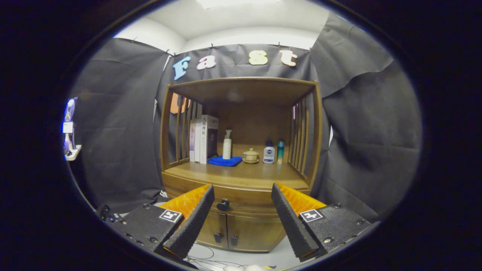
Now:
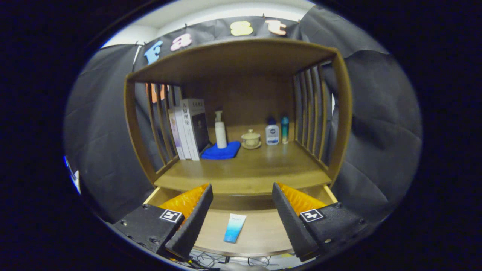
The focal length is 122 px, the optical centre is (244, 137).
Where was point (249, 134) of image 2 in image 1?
[250, 152]
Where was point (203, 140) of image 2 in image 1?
[212, 151]
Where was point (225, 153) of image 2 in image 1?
[228, 161]
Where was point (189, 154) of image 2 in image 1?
[199, 157]
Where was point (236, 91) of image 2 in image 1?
[245, 116]
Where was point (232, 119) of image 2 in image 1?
[238, 139]
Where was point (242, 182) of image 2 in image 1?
[234, 180]
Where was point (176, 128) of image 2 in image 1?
[193, 135]
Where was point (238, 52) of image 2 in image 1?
[248, 87]
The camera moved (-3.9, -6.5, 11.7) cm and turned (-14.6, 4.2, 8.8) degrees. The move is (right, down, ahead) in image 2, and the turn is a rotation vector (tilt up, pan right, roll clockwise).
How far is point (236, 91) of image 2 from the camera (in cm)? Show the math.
Match in image 1: (245, 116)
Lens distortion: too large to triangulate
Depth ≈ 50.3 cm
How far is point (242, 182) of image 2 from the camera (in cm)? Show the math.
Match in image 1: (234, 180)
Lens distortion: too large to triangulate
Depth ≈ 30.1 cm
